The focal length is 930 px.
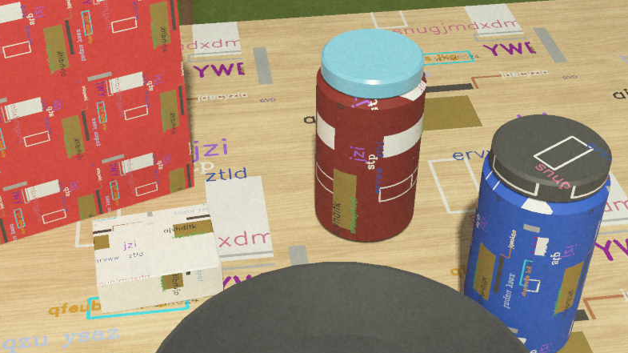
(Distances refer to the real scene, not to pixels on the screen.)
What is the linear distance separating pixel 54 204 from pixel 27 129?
7.2 cm

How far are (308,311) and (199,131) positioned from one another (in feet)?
0.805

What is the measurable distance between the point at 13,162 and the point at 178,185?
135 millimetres

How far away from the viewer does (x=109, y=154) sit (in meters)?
0.685

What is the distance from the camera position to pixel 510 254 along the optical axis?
550mm

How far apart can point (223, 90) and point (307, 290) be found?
11.61 inches

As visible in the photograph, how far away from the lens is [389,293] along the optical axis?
61.0 cm

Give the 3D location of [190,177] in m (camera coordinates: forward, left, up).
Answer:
(0.734, 0.099, -0.001)

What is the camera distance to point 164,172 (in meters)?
0.719

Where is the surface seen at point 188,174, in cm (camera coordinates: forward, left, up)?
(73.1, 9.9, 0.2)

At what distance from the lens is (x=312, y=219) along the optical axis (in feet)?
2.338

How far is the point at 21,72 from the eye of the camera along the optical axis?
61.3 centimetres

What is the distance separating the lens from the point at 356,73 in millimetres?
609

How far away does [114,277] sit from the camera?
0.622 m

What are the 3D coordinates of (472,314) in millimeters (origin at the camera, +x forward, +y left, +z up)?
(585, -100, -87)

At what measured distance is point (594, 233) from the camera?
0.546 m

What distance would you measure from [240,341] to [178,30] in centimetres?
22.1

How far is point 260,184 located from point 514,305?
25.1 centimetres
